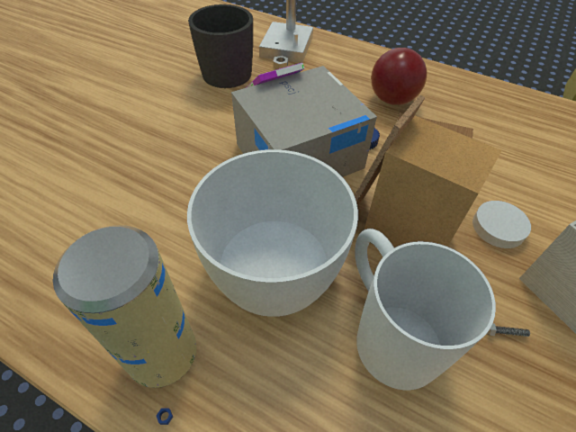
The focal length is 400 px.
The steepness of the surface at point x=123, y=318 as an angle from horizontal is 90 deg.
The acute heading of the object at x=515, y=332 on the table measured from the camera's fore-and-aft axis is 85 deg.
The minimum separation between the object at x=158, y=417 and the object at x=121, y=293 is 14mm.
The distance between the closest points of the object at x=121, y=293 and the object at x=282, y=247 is 27mm.
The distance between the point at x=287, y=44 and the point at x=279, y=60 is 29mm.
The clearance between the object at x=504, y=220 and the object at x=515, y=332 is 82mm.
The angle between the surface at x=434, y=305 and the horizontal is 87 deg.
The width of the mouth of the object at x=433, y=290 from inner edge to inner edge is 69mm.
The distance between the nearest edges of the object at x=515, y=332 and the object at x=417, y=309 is 39mm.
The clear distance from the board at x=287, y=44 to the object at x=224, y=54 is 26mm.
